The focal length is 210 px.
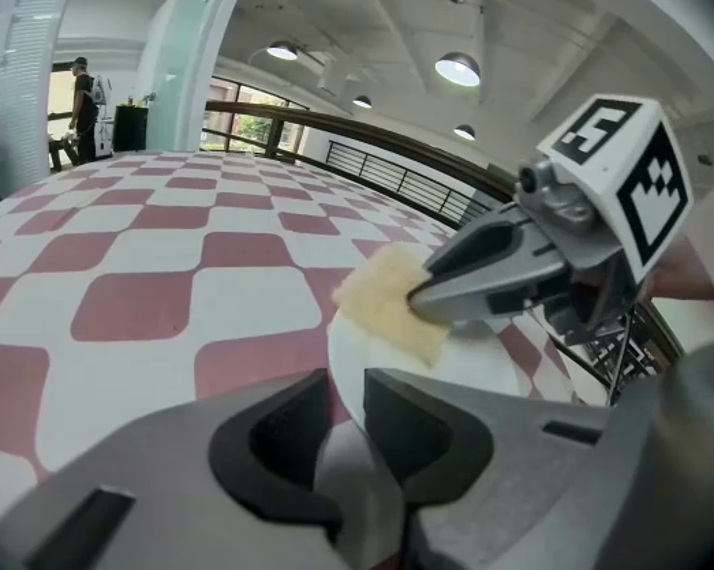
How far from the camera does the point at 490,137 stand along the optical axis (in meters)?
3.810

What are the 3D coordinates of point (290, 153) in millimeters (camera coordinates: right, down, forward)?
(-368, -733, 983)

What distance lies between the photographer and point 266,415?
0.210 ft

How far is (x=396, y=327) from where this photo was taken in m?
0.151

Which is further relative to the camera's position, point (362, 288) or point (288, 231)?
point (288, 231)

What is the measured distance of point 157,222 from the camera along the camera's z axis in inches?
6.41

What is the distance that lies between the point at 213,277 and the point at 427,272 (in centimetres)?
17.2

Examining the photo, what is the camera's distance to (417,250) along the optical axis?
0.355 metres

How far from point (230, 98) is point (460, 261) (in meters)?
5.973

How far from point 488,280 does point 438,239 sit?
399mm

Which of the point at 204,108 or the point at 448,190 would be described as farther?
the point at 448,190

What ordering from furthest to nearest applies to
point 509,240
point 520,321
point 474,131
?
point 474,131, point 520,321, point 509,240

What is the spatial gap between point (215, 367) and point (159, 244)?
0.142 meters

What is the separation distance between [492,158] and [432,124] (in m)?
1.758

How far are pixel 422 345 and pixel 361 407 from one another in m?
0.065

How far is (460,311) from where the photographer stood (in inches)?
5.21

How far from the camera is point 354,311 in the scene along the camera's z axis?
0.486 feet

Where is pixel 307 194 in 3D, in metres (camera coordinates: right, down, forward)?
(-0.103, -0.192, 0.403)

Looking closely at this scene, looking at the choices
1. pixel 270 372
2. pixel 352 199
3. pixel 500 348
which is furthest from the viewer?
pixel 352 199

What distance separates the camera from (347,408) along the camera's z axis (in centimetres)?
11.9

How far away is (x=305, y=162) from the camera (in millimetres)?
955

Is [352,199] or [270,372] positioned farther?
[352,199]

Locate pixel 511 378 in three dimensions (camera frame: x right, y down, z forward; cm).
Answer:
(14.4, 8.9, 16.2)
